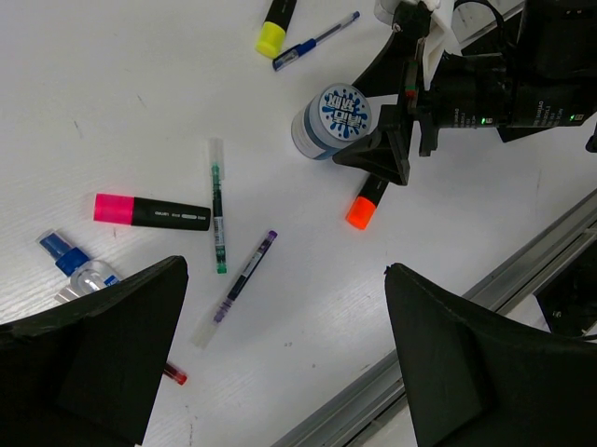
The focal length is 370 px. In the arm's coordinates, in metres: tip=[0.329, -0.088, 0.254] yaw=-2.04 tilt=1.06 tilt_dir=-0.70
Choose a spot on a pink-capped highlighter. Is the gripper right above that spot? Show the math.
Pink-capped highlighter: pixel (148, 211)
Going straight down, the gripper lands at: (203, 271)
Error right in the image: about -0.056 m
Error up in the image: about 0.055 m
Image right, in the arm's axes = (cos(yaw), sin(yaw)) = (cos(-2.04), sin(-2.04)) = (-0.452, -0.892)
Image up, in the arm's axes = (-sin(yaw), cos(yaw)) = (0.892, -0.452)
Move = error right * image right + error up * image up = -0.056 * (-0.452, -0.892) + 0.055 * (0.892, -0.452) = (0.074, 0.025) m
Goal = tip + move = (0.329, -0.088) + (0.074, 0.025) = (0.403, -0.063) m
Distance to move = sqrt(0.074^2 + 0.025^2) = 0.078 m
Lined up (within 0.02 m)? 0.078 >= 0.02, so no
